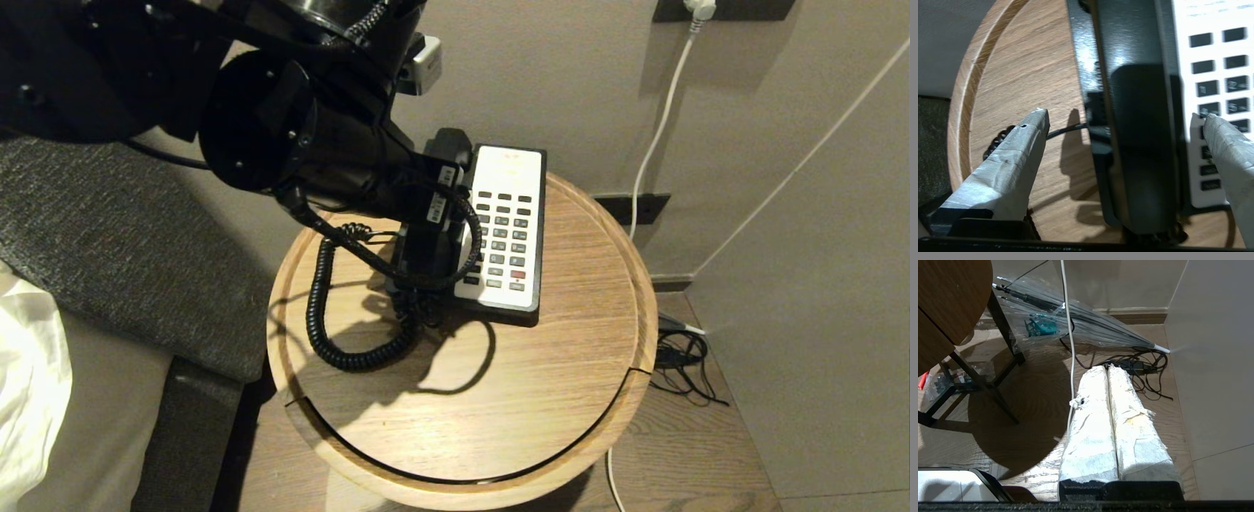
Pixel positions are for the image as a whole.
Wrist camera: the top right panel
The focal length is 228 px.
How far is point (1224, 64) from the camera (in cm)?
14.9
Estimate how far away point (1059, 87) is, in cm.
21.1
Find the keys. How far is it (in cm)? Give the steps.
Location: (1234, 83)
Opposite edges: (1227, 85), (1247, 82)
Apparent size = √((1247 - 1227)² + (85 - 82)²) = 20 px
True size ≈ 1.3 cm
Distance from the camera = focal length · true size / apparent size = 228 · 1.3 / 20 = 14.8 cm
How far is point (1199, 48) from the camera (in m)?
0.147
